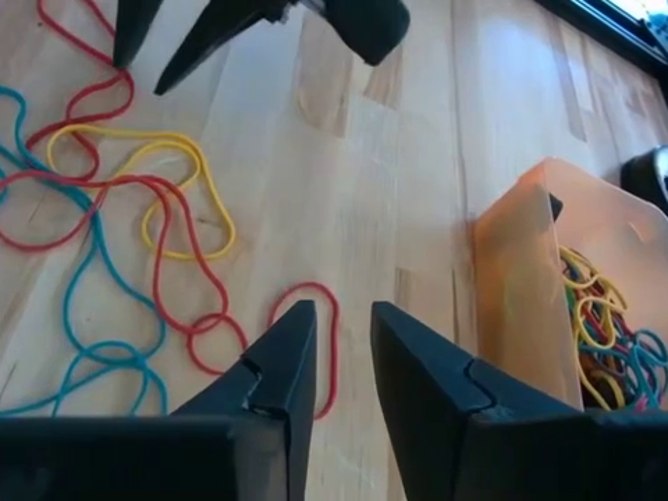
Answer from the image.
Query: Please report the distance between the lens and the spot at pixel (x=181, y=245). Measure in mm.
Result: Somewhere near 218 millimeters.
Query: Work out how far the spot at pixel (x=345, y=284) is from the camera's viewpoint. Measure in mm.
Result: Maybe 256 millimeters.
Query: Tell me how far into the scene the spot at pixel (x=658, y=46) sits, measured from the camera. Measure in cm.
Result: I'd say 61.6 centimeters.
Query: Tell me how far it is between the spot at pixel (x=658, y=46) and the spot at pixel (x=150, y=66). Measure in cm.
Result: ~66.7 centimeters
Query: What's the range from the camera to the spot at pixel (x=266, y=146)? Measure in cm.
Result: Depth: 26.8 centimeters.
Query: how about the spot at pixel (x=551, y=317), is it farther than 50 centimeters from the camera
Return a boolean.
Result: False
